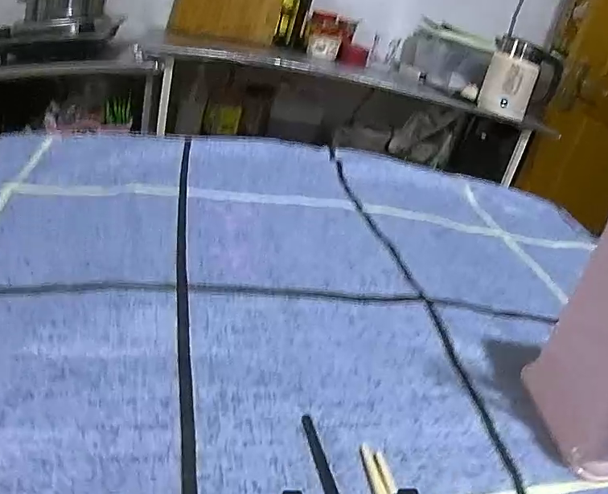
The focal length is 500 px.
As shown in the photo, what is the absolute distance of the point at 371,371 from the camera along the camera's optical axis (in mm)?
269

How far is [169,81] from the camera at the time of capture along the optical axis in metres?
1.126

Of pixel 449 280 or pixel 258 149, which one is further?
pixel 258 149

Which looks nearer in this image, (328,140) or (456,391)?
(456,391)

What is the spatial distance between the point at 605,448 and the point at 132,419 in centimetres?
25.1

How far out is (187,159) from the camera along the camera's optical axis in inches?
19.24

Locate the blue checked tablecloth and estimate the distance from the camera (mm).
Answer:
[32, 389], 209 mm

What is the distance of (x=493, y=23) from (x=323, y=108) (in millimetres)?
711

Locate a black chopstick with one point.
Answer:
(334, 485)

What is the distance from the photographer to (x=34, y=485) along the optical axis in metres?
0.168

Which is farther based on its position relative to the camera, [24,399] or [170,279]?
[170,279]

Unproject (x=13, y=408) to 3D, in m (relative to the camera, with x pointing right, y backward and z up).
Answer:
(-0.140, -0.196, -0.066)

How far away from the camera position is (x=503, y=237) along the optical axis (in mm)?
502

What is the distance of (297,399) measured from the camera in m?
0.240

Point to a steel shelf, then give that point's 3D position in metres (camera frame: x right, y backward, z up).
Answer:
[273, 59], at (-0.082, -1.199, 0.485)

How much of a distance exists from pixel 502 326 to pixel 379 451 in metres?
0.168

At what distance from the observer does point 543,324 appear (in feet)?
1.175

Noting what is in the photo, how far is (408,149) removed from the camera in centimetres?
164.0

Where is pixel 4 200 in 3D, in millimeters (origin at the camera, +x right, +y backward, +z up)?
(-253, -368, 56)

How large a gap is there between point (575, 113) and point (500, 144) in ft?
0.939
